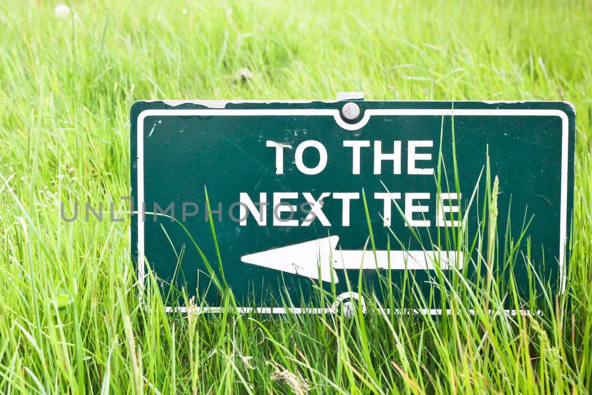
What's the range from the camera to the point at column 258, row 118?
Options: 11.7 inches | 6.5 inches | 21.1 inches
21.1 inches
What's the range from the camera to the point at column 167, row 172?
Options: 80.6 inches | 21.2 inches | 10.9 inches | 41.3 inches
21.2 inches
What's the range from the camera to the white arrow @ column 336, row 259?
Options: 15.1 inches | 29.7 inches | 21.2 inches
21.2 inches
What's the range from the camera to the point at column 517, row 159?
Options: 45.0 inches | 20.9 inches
20.9 inches
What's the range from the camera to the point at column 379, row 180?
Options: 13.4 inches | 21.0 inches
21.0 inches
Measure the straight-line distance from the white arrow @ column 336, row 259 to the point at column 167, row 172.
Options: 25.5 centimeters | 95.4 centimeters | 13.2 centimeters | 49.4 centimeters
13.2 centimeters
